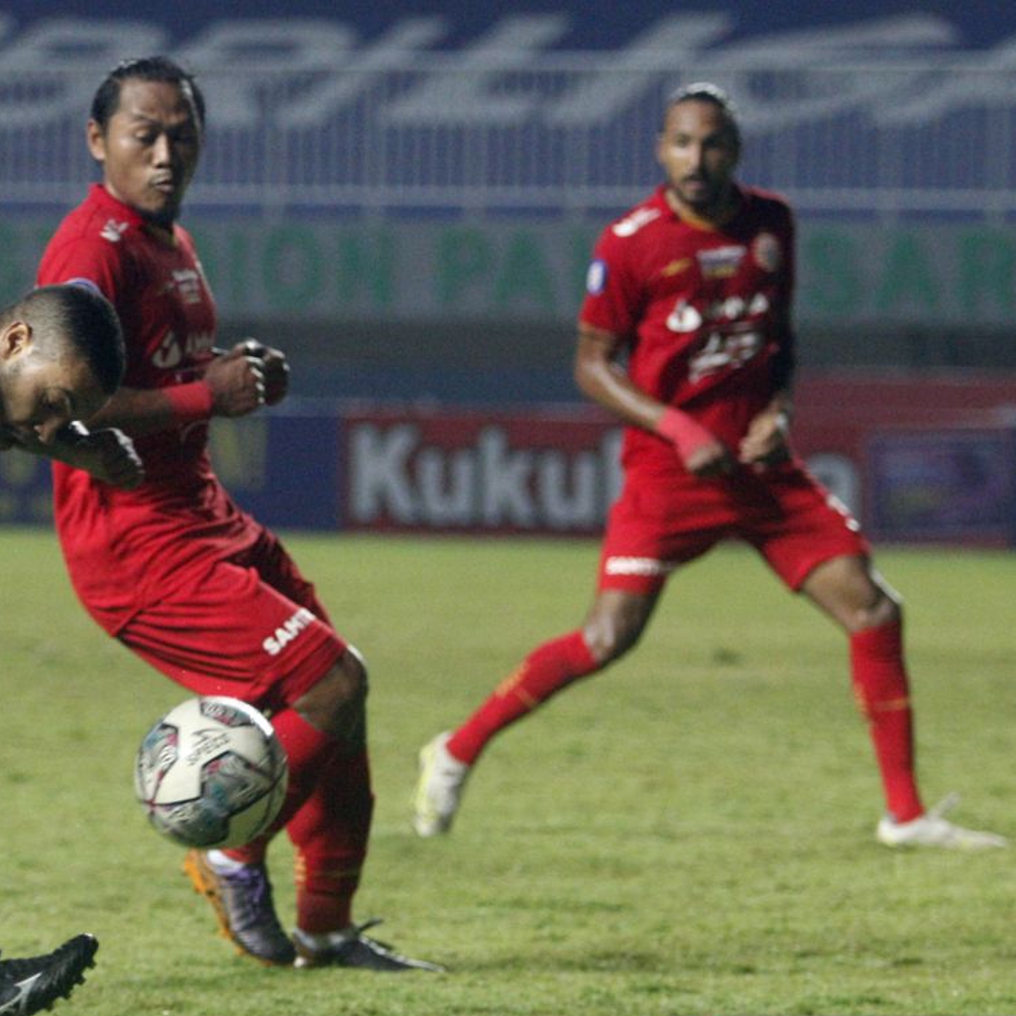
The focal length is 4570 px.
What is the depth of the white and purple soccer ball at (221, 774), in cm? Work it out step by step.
Edge pixels: (133, 773), (289, 773)
Actual size ≈ 30.7 cm
Size in pixels = 289 - 133 = 156 px
Distance = focal length · actual size / size in pixels = 4570 · 30.7 / 156 = 899.4 cm
